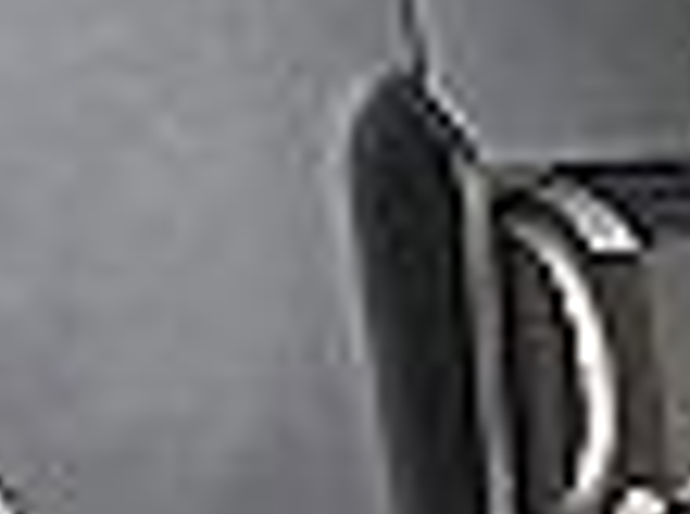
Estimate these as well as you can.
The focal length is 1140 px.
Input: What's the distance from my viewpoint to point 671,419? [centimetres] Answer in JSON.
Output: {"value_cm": 35.4}
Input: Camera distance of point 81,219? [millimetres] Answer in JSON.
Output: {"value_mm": 408}
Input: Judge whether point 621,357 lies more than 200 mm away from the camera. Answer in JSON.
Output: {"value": true}
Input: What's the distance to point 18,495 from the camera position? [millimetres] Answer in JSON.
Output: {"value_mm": 392}
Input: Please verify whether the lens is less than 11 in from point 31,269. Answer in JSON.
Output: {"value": false}
